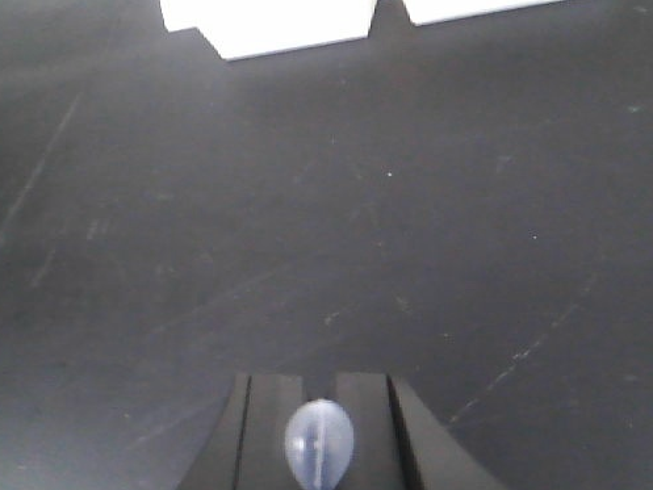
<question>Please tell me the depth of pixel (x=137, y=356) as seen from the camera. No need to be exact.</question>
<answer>0.37m.</answer>
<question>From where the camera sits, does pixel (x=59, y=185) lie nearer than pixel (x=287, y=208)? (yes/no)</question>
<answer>No.</answer>
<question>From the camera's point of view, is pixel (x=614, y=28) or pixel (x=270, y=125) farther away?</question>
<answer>Pixel (x=270, y=125).</answer>
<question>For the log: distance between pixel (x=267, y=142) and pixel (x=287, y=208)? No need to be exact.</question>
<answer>0.07m.</answer>
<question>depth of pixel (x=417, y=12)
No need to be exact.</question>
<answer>0.45m.</answer>
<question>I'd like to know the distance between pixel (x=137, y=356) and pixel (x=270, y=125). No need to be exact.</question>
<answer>0.18m.</answer>
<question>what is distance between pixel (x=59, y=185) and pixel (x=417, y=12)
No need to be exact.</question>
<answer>0.30m.</answer>
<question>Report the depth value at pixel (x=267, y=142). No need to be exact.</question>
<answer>0.44m.</answer>
